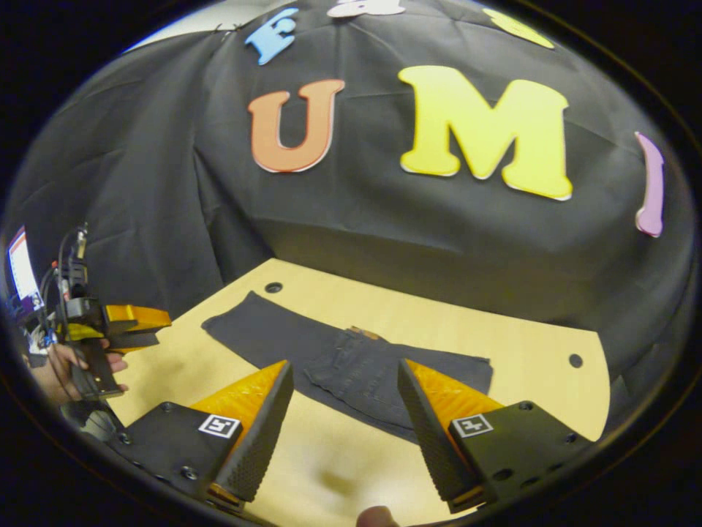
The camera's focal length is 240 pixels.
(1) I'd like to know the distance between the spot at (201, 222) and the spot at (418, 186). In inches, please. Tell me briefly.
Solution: Roughly 29.2 inches in a straight line.
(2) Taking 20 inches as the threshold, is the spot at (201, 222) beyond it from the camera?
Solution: yes
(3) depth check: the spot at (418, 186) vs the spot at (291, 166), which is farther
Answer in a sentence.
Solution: The spot at (291, 166) is farther.
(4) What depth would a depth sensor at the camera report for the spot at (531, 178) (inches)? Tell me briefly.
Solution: Somewhere near 13.4 inches.
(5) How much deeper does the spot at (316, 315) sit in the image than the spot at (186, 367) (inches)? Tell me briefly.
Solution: Just about 7.9 inches.
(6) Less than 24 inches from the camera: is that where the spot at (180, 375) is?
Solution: yes
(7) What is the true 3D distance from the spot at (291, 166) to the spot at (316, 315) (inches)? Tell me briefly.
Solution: Best guess: 19.0 inches.
